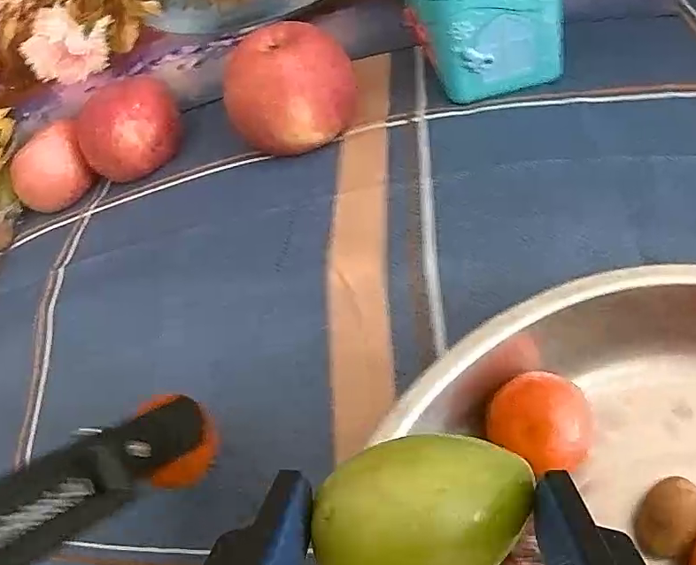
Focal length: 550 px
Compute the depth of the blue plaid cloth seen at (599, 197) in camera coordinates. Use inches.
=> 8.8 in
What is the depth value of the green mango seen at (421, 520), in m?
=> 0.098 m
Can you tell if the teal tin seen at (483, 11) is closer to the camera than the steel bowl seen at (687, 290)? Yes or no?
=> no
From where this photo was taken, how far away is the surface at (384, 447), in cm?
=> 11.2 cm
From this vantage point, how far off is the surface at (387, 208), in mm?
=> 258 mm
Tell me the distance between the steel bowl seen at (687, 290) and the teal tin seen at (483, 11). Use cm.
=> 17.1 cm
